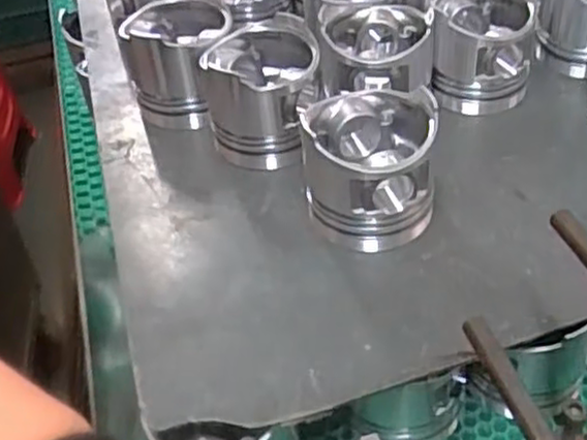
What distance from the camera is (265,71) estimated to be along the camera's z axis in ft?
2.096

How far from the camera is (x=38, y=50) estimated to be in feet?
7.704

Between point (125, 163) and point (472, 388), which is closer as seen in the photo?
point (472, 388)

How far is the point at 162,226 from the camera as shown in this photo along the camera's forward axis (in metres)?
0.580

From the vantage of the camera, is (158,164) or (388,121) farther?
(158,164)

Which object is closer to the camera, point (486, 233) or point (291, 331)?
point (291, 331)

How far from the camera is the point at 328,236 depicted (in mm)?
548

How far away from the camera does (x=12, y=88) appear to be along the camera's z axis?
2183mm

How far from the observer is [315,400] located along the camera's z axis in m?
0.441

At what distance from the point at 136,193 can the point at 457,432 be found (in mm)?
309

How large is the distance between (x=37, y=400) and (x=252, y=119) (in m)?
0.325

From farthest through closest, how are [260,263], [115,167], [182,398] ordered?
[115,167] > [260,263] > [182,398]

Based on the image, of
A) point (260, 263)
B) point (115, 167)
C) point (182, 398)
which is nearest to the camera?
point (182, 398)

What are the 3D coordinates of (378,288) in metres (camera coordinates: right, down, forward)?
(0.059, 0.047, 0.506)

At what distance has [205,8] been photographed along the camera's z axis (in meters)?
0.671

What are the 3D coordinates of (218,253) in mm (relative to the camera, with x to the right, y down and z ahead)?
(-54, 24, 550)

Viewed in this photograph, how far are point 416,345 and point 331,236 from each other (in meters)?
0.118

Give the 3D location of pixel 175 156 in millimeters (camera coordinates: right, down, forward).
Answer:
(-102, -56, 647)

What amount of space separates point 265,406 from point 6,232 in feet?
3.527

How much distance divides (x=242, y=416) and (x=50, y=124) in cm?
194.2

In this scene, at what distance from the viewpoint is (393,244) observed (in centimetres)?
53.0

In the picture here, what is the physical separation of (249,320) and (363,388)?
3.70 inches

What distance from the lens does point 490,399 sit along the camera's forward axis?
0.536 meters
